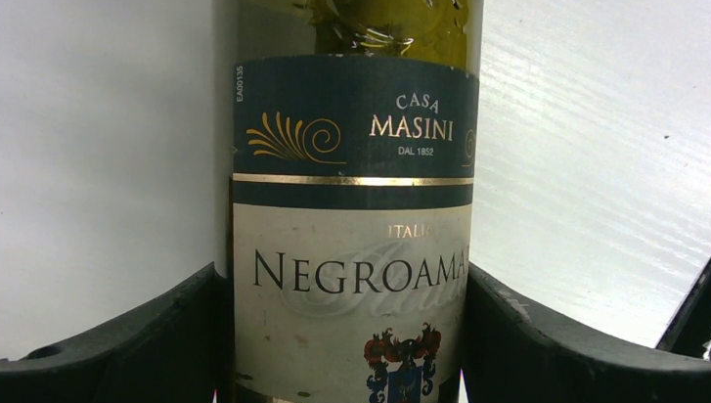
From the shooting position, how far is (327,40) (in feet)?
0.295

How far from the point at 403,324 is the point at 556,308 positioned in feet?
0.439

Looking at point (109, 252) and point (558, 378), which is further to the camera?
point (109, 252)

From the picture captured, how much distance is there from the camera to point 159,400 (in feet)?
0.277

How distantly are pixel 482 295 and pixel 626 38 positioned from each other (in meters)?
0.135

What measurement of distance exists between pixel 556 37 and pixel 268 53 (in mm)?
132

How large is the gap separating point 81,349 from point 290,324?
4.0cm

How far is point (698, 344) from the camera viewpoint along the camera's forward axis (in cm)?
20.8

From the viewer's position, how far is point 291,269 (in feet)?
0.306

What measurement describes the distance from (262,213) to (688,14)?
7.49 inches

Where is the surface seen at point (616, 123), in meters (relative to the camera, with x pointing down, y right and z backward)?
(-0.033, 0.111, -0.181)

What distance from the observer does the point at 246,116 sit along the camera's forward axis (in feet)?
0.314

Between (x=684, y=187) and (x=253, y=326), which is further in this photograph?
(x=684, y=187)

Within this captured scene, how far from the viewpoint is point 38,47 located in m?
0.163

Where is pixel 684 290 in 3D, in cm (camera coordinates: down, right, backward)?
(4.2, 15.6, -20.1)

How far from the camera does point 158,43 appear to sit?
0.541 feet

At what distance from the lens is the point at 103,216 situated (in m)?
0.178

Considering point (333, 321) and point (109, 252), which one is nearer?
point (333, 321)

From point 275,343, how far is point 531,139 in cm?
13.9

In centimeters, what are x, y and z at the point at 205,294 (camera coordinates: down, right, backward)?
(2.5, -4.1, -11.3)

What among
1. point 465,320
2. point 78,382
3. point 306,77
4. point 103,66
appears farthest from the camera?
point 103,66

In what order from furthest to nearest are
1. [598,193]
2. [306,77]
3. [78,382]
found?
[598,193] → [306,77] → [78,382]

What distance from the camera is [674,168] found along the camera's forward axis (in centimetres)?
18.7
